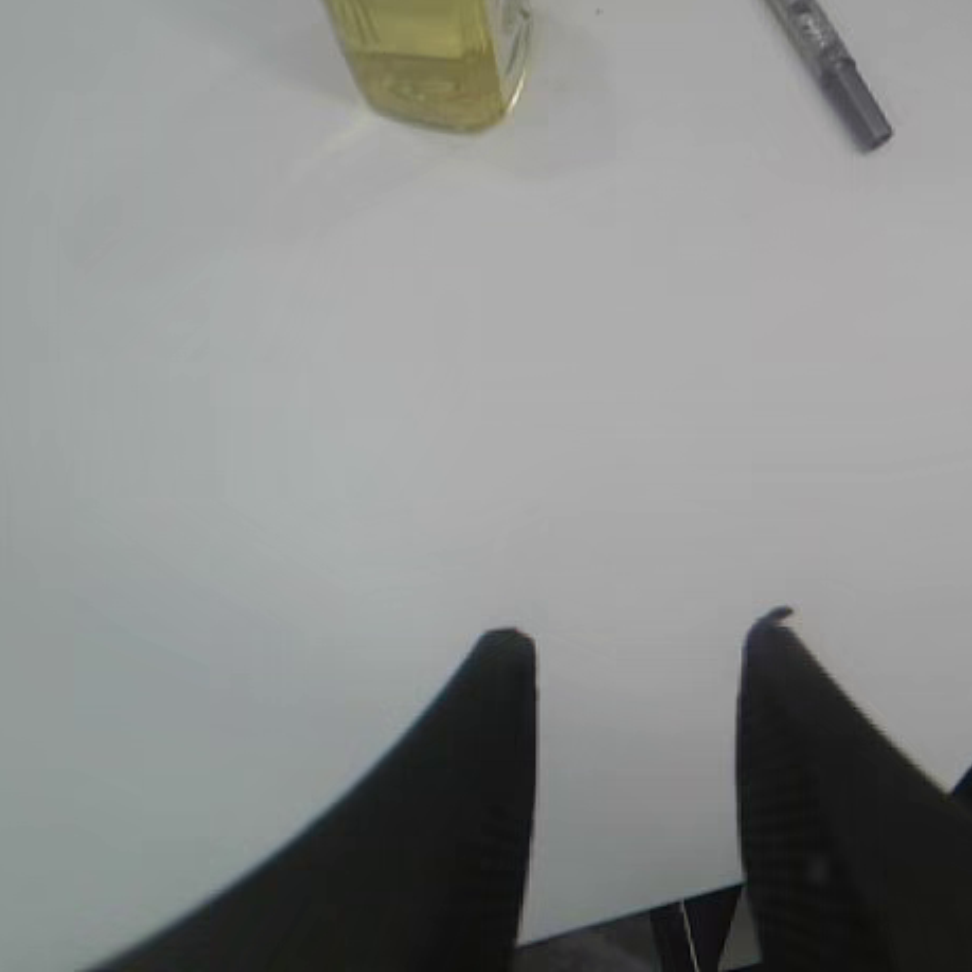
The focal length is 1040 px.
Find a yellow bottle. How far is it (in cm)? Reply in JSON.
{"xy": [422, 28], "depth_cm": 32.8}
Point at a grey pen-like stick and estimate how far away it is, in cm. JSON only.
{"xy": [818, 51], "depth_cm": 38.5}
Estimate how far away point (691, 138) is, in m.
0.388
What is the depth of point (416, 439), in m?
0.361
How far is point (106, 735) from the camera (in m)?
0.338
